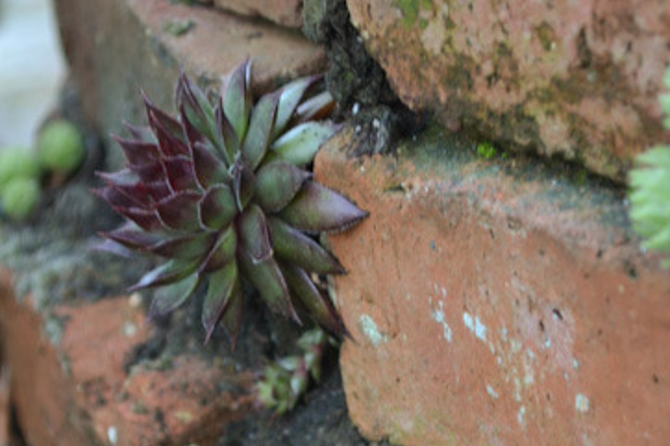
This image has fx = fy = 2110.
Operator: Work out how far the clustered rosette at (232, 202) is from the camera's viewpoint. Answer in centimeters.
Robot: 50.4 centimeters.
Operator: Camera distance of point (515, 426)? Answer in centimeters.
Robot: 46.4 centimeters.
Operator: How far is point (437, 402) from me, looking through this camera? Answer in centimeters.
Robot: 48.4 centimeters.
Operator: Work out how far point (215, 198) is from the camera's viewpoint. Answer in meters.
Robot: 0.500 meters.
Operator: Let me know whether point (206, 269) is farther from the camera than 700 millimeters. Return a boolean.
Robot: False
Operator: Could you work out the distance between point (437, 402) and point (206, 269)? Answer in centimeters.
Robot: 6.9 centimeters.
